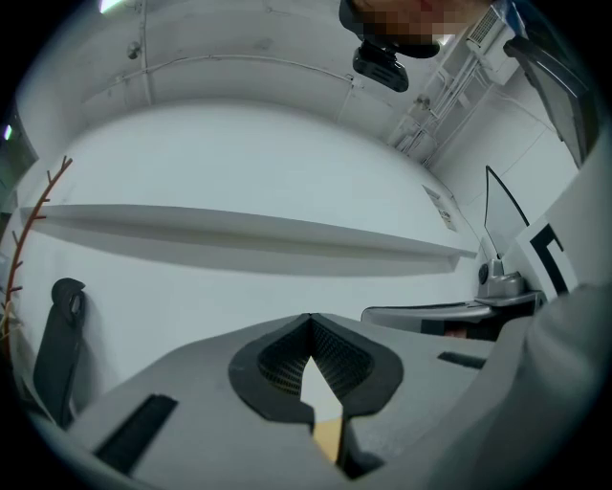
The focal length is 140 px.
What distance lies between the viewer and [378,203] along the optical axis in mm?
715

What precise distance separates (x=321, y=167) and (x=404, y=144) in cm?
186.7

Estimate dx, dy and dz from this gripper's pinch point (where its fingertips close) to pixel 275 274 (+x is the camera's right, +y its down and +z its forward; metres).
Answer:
(-0.129, 0.065, 0.430)

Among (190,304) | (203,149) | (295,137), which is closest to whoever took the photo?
(190,304)

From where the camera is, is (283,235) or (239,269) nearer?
(239,269)

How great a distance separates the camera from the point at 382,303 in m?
0.614

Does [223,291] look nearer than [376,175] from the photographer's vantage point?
Yes

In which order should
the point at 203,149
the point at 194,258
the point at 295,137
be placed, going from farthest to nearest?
the point at 295,137 → the point at 203,149 → the point at 194,258

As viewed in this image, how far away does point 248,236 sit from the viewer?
22.56 inches

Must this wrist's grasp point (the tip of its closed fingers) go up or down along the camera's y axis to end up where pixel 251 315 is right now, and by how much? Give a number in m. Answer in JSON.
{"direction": "down", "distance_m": 0.193}

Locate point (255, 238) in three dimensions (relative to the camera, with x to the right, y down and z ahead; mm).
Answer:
(-214, -18, 580)

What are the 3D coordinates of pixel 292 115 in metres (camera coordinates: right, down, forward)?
(-0.143, -1.204, 1.094)

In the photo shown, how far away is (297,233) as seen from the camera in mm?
580

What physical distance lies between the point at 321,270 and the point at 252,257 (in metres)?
0.286

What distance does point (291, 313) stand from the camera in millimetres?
487

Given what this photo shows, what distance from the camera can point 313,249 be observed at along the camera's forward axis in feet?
2.104

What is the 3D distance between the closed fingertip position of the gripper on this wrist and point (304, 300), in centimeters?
44.5

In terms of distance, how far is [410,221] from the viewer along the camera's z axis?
0.752m

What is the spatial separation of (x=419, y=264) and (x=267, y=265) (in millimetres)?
955

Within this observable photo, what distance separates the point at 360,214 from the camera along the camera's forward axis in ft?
2.016

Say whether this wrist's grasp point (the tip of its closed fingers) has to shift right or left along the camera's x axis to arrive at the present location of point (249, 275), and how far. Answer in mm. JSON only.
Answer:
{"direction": "left", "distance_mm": 224}

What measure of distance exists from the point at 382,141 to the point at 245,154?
1939 mm

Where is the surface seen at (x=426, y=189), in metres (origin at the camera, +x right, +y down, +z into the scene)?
(1.293, -0.581, 1.265)

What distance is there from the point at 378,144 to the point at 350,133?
15.60 inches

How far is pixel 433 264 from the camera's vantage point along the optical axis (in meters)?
0.892

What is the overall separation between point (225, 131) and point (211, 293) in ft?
2.917
